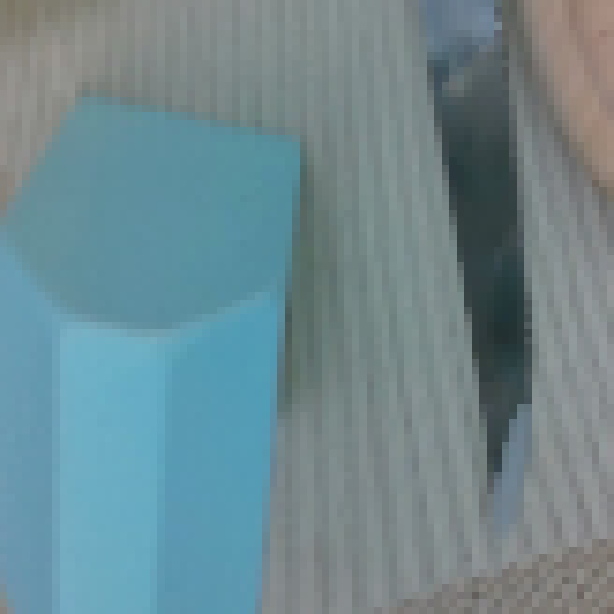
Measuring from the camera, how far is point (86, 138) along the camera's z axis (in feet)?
0.62

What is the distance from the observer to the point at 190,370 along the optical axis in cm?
15.5

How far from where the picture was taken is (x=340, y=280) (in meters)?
0.21

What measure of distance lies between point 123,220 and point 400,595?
0.10m

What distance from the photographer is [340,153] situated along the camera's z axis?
20.1 cm

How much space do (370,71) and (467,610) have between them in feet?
0.34

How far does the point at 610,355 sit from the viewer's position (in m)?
0.21

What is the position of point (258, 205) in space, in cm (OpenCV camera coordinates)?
(-1.0, -1.5, 18.2)

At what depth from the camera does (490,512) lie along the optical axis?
0.716ft

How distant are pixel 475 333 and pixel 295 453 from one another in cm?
4.8

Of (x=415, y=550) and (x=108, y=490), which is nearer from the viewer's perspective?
(x=108, y=490)

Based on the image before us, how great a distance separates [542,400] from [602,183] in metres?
0.04

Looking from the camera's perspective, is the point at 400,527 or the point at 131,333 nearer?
the point at 131,333

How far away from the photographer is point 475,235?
0.20m

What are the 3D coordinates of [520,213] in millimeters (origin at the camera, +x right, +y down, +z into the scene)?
(47, -16, 200)

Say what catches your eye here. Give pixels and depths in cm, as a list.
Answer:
- carton [138,408]: 15.3 cm

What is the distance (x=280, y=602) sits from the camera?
0.23 metres
